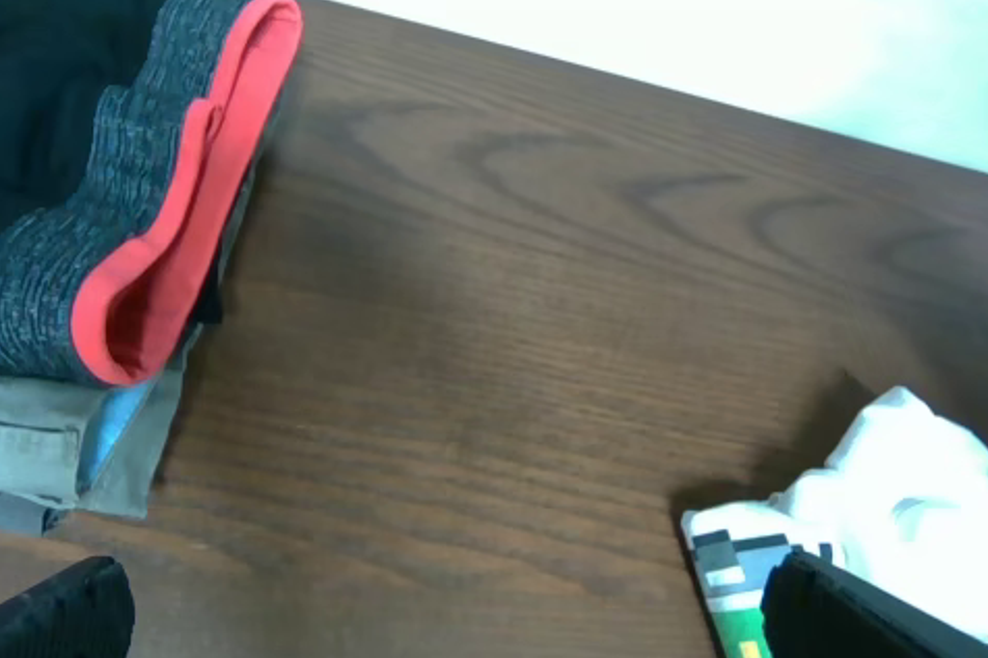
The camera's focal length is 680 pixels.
Input: Measure the sideways offset of the cloth at pixel x=974, y=544 from the jaws. Use inches. Answer in a sentence.
Output: Relative to the jaws, the side-to-side position of the cloth at pixel x=974, y=544 is 10.4 inches to the right.
Input: how far ahead of the gripper tips is the cloth at pixel x=974, y=544 along its axis
Use inches. Answer in a sentence.
Output: Along the tool axis, the cloth at pixel x=974, y=544 sits beyond the tool tip by 7.4 inches.
